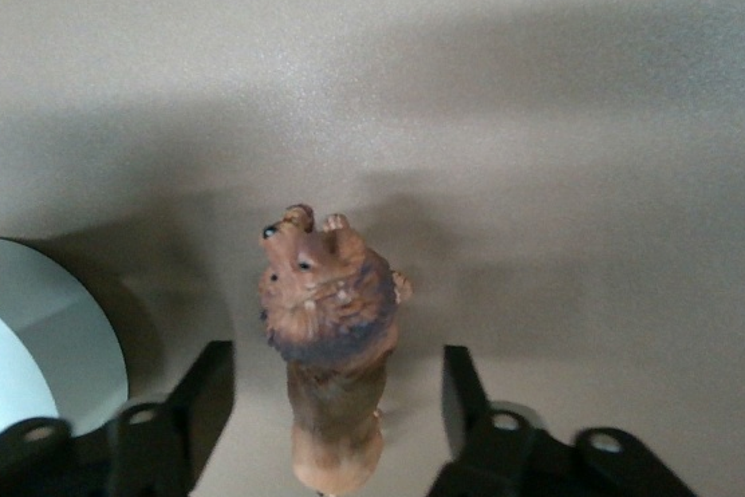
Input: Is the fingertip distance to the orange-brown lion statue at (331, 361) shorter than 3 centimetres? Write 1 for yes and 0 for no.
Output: 0
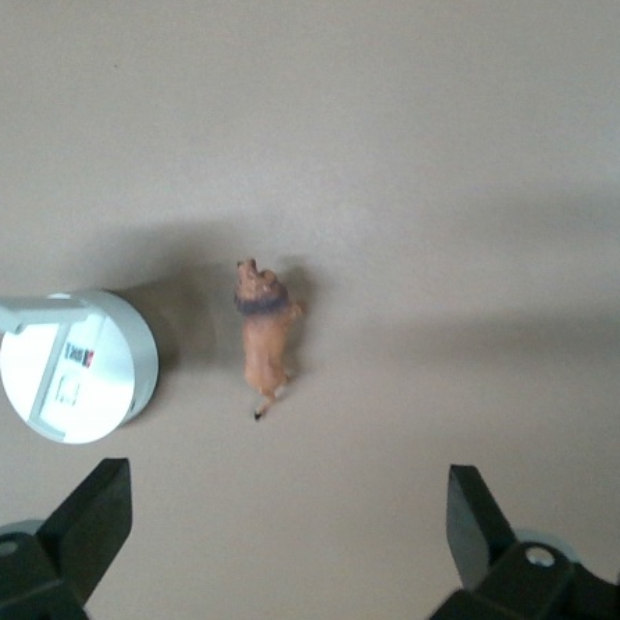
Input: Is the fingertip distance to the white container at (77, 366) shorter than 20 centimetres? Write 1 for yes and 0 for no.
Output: 0
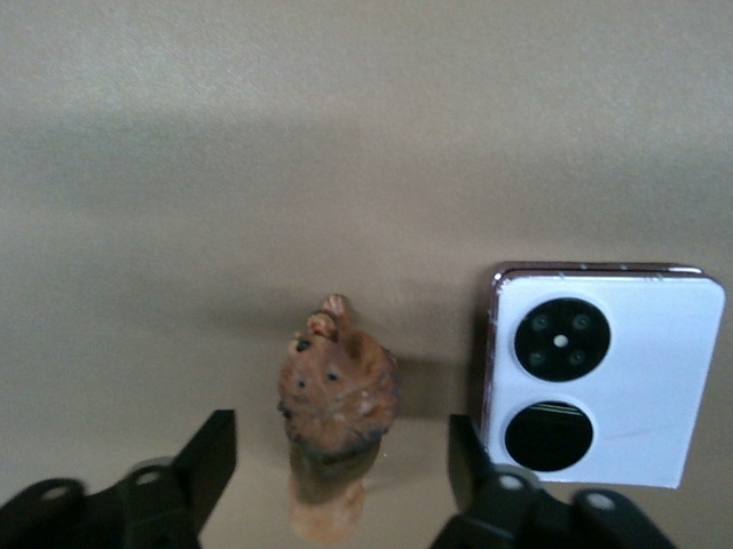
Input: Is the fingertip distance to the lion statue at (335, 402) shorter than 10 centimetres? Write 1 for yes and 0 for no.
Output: 1
